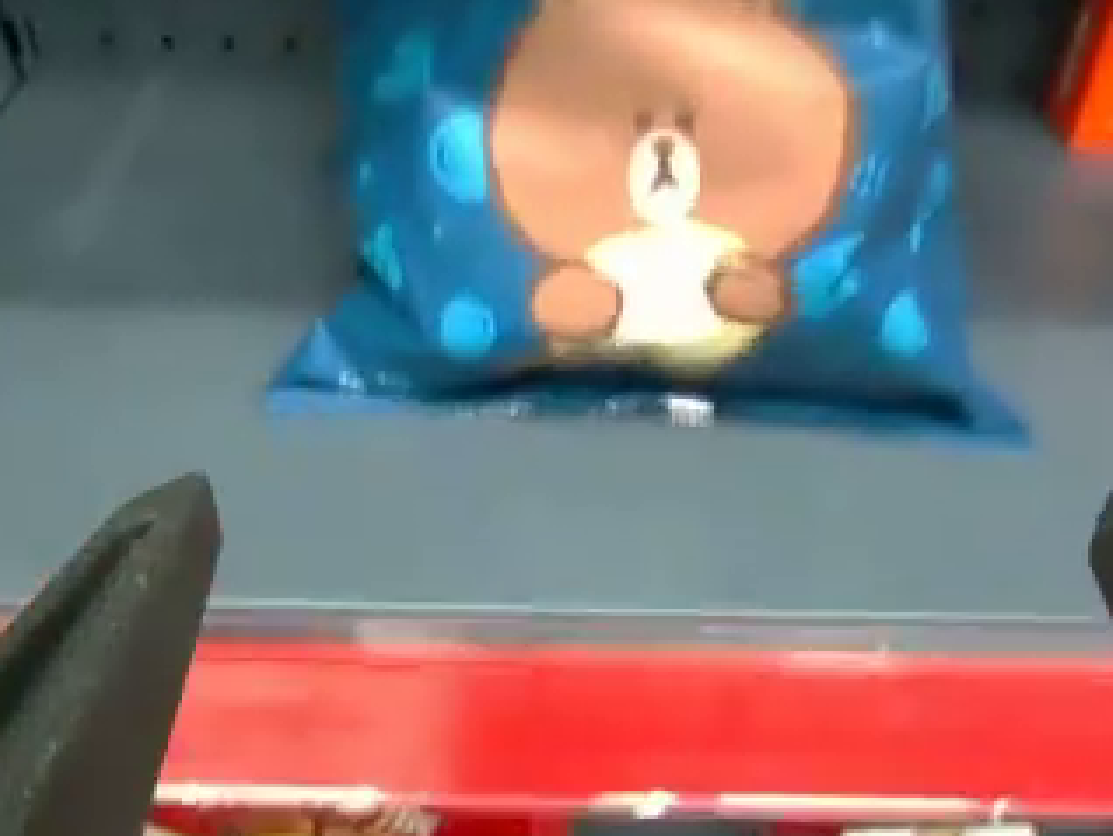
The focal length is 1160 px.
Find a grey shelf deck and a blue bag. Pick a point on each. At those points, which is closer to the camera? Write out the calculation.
Grey shelf deck: pixel (40, 376), depth ≈ 33.1 cm
Blue bag: pixel (645, 134), depth ≈ 28.2 cm
Compare the depths: 28.2 < 33.1
Answer: blue bag
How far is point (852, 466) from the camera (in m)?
0.311
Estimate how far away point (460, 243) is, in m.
0.294
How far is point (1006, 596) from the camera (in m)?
0.278
